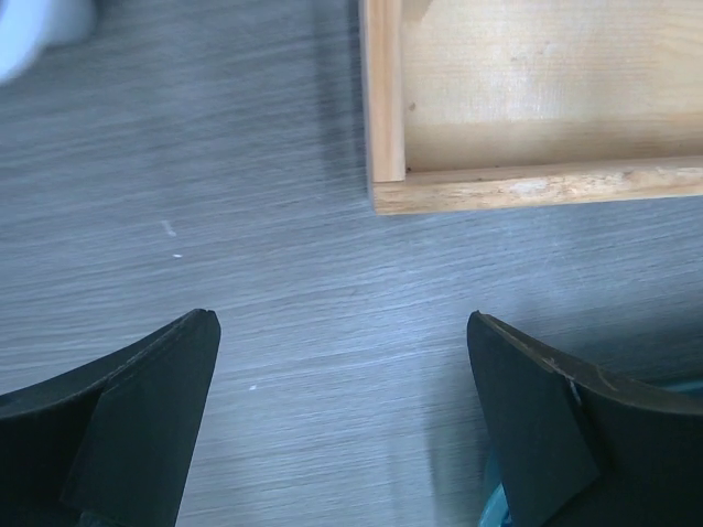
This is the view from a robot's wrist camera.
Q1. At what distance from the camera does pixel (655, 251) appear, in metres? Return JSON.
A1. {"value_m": 0.27}

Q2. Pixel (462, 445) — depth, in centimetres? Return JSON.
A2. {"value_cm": 31}

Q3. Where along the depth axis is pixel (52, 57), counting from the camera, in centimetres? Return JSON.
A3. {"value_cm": 24}

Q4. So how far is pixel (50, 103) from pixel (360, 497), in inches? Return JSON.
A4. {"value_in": 13}

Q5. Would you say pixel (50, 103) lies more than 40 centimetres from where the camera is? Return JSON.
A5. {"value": false}

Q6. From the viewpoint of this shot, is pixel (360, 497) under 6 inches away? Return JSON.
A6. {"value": false}

